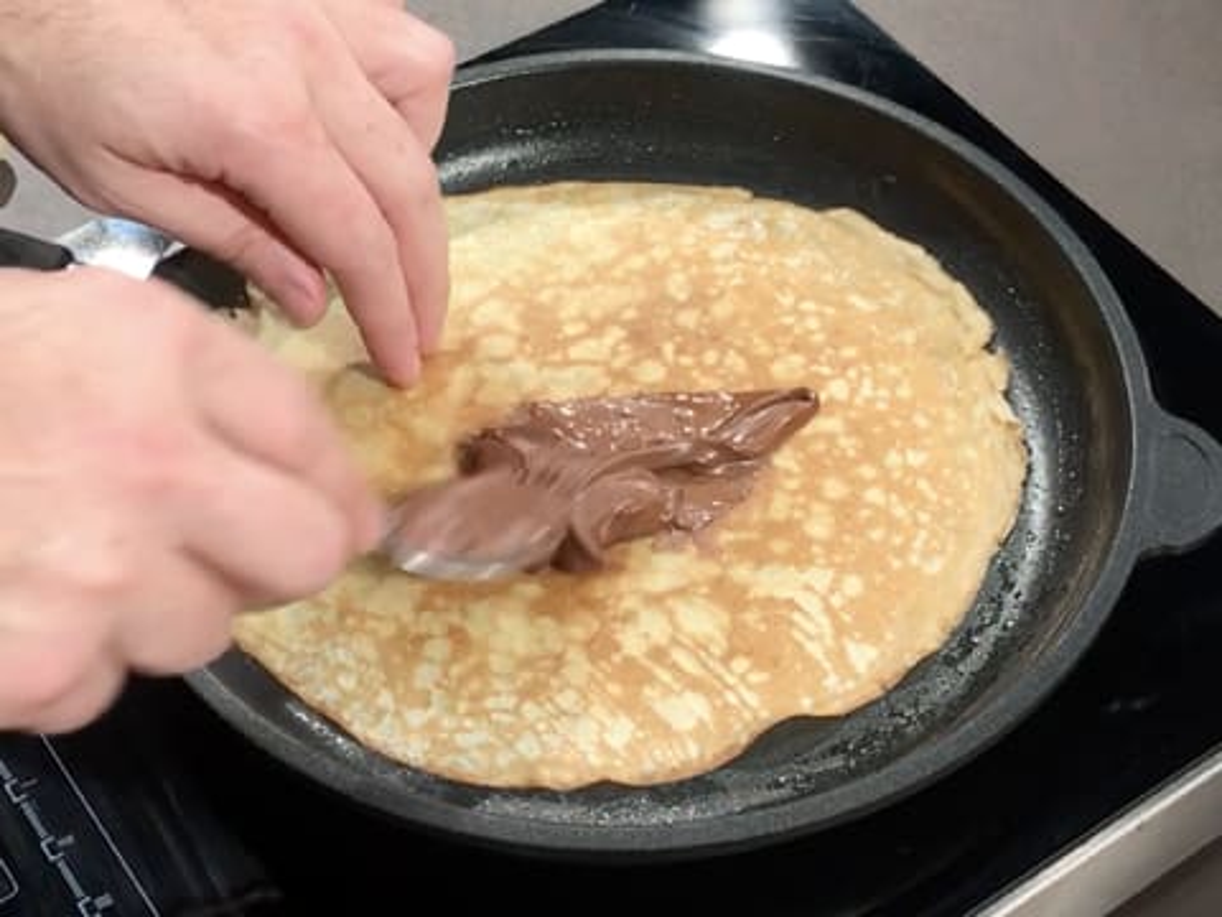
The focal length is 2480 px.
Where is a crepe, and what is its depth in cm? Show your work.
Location: (681, 604)
Edges: (283, 681), (986, 322)
Span in pixels = √((986 − 283)² + (681 − 322)²) = 789 px
Actual span ≈ 24.3 cm
Distance = focal length × actual span ÷ span in pixels = 2480 × 24.3 ÷ 789 = 76.4 cm
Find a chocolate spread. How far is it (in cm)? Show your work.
Location: (604, 475)
Edges: (400, 526), (813, 413)
Span in pixels = √((813 − 400)² + (526 − 413)²) = 428 px
Actual span ≈ 12.8 cm
Distance = focal length × actual span ÷ span in pixels = 2480 × 12.8 ÷ 428 = 74.2 cm
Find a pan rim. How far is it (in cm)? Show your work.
Location: (851, 790)
Edges: (507, 844), (1080, 240)
Span in pixels = √((1080 − 507)² + (844 − 240)²) = 833 px
Actual span ≈ 22.4 cm
Distance = focal length × actual span ÷ span in pixels = 2480 × 22.4 ÷ 833 = 66.7 cm
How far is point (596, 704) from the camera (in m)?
0.72
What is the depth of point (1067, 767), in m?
0.72
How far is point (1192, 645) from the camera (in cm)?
75.1
